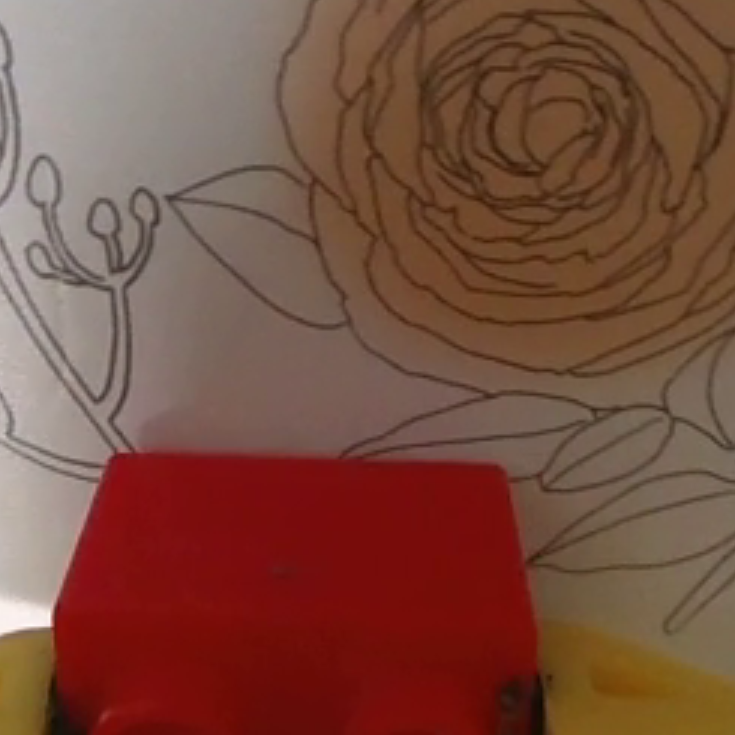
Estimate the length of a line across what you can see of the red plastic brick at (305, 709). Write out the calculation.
Physical size ≈ 3.2 cm
Edges: (64, 709), (532, 709)
Apparent size = 532 − 64 = 468 px
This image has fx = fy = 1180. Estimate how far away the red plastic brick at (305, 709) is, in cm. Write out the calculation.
Depth = focal length × physical size / apparent size = 1180 × 3.2 / 468 = 8.1 cm
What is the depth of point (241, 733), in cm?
8.0
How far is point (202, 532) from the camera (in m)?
0.085
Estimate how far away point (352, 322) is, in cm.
8.9
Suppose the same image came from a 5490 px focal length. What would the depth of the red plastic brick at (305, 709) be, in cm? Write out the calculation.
Depth = focal length × physical size / apparent size = 5490 × 3.2 / 468 = 37.5 cm
